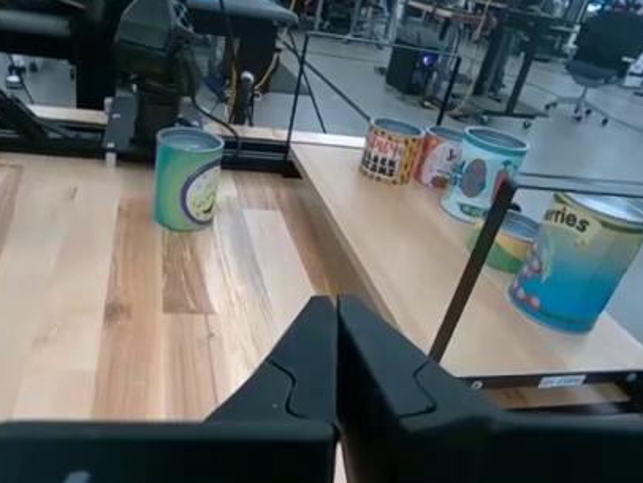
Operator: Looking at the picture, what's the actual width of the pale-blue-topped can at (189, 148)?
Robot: Best guess: 5.9 cm.
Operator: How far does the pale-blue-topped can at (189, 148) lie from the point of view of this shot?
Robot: Estimated at 50.9 cm.
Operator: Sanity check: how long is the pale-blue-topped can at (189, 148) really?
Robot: I make the pale-blue-topped can at (189, 148) about 10.8 cm.
